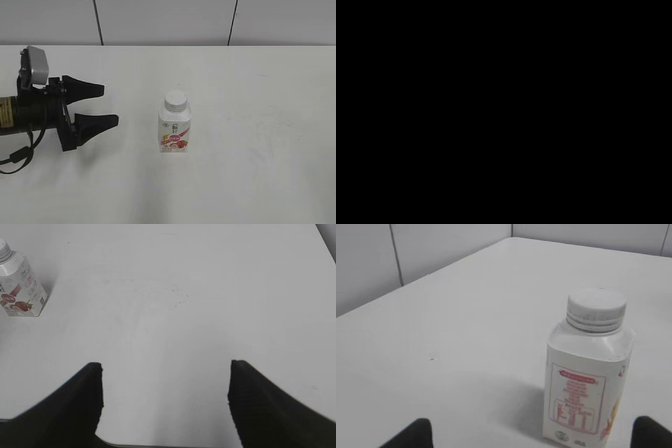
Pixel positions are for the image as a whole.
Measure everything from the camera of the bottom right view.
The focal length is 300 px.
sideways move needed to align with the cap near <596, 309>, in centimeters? right: 4.1
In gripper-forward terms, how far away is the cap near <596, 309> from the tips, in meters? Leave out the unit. 0.085
